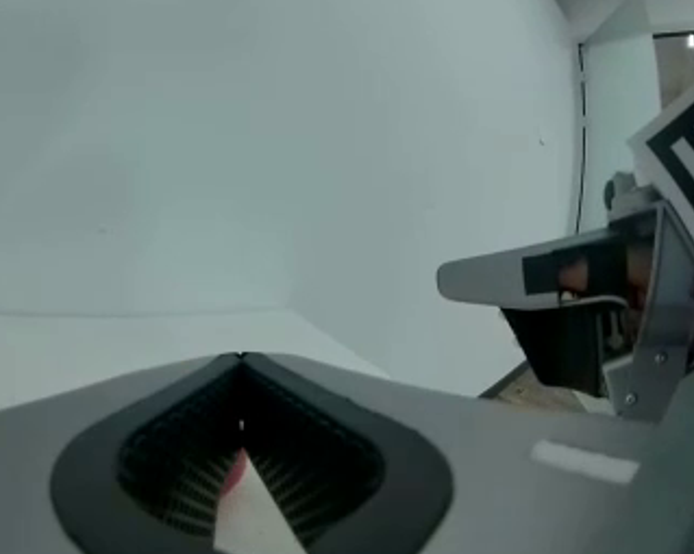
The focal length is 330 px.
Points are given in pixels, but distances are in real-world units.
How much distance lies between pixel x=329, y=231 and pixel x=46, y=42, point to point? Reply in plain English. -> Estimated: 0.657 m.
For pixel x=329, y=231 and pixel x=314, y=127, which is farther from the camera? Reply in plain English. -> That's pixel x=329, y=231.
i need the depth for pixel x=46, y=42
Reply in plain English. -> Somewhere near 0.266 m.
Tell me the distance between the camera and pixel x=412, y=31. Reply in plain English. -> About 0.767 m.
